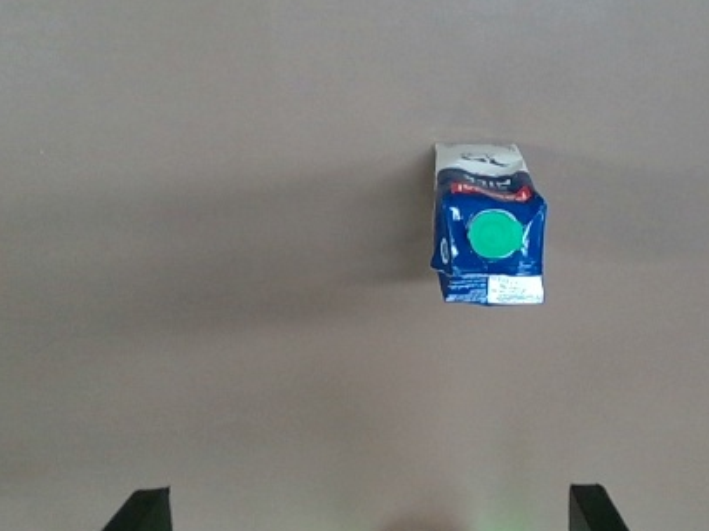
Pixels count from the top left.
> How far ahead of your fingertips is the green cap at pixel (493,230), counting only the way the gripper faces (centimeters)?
28.0
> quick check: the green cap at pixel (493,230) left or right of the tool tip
right
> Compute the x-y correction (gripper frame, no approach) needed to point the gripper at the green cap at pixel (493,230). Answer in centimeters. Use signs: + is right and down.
[6.4, -4.1]
